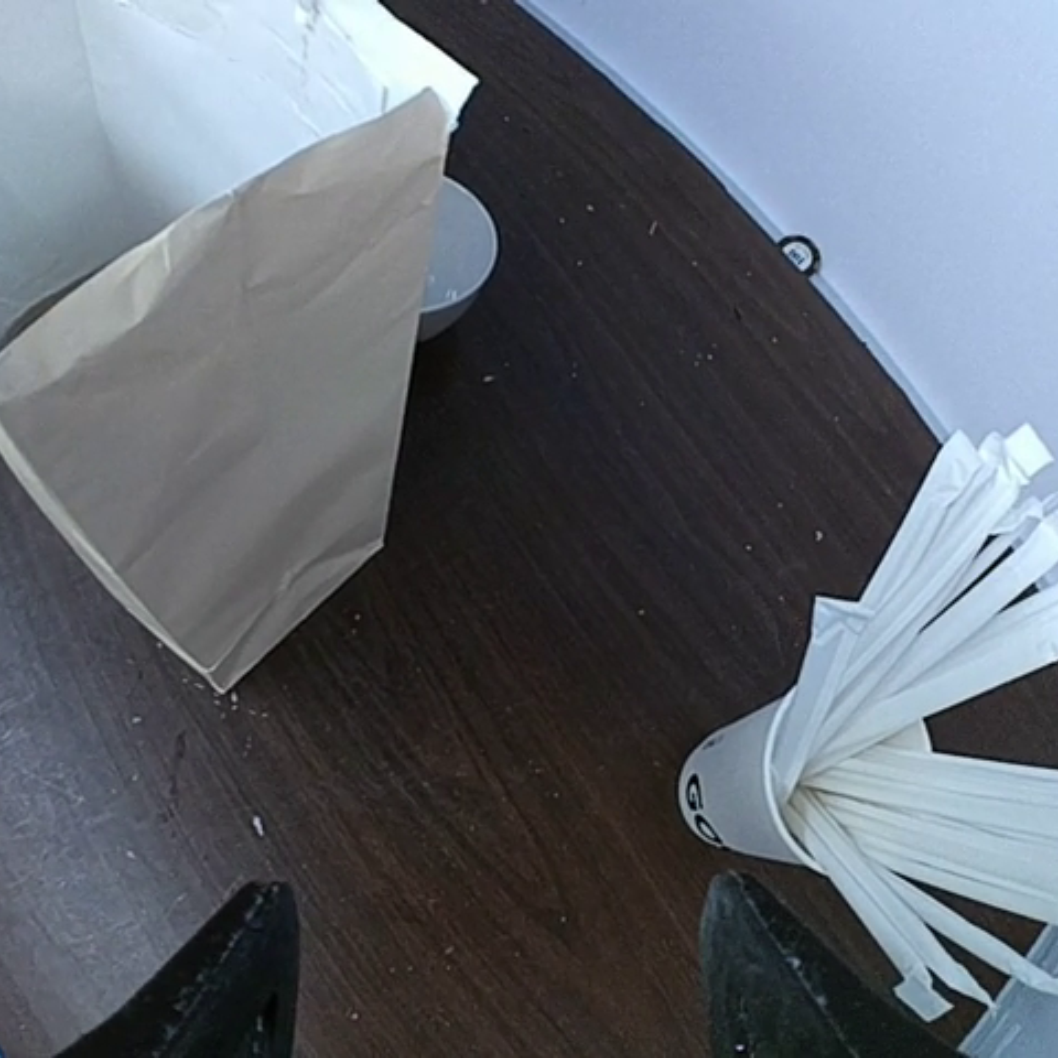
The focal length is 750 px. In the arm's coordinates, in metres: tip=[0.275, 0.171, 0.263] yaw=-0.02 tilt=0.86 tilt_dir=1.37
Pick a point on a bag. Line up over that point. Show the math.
Bag: pixel (148, 214)
Where the gripper would land: (388, 870)
Error right in the image ~ -0.135 m
Error up in the image ~ 0.275 m
Image right, in the arm's axes = (cos(yaw), sin(yaw)) = (cos(-0.02), sin(-0.02)) = (1.000, -0.020)
Image up, in the arm's axes = (-sin(yaw), cos(yaw)) = (0.020, 1.000)
Move = error right * image right + error up * image up = -0.135 * (1.000, -0.020) + 0.275 * (0.020, 1.000) = (-0.130, 0.278) m
New position = tip + move = (0.275, 0.171) + (-0.130, 0.278) = (0.145, 0.449) m
Distance to move = sqrt((-0.130)**2 + 0.278**2) = 0.307 m
Lined up already (within 0.02 m)? 0.307 >= 0.02, so no
